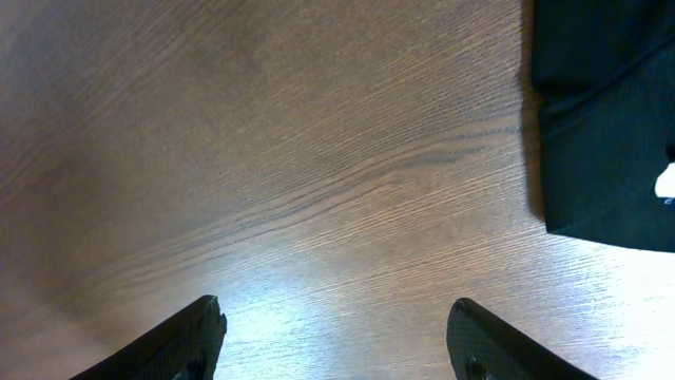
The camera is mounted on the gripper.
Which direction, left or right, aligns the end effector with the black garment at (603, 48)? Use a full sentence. Measured against the claw, the black garment at (603, 48) lies right.
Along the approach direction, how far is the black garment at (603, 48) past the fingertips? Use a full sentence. Along the gripper's pointing direction, the black garment at (603, 48) lies ahead of the fingertips by 5.1 inches.
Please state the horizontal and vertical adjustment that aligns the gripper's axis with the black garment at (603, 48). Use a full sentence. The in-plane displacement from the gripper axis to the black garment at (603, 48) amounts to 5.8 inches to the right and 2.5 inches up.
